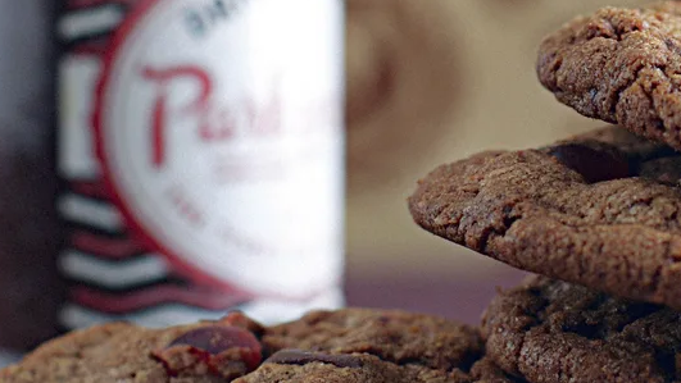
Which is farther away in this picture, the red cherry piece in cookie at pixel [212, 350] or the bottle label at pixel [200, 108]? bottle label
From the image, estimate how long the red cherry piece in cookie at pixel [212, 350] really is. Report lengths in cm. 1.5
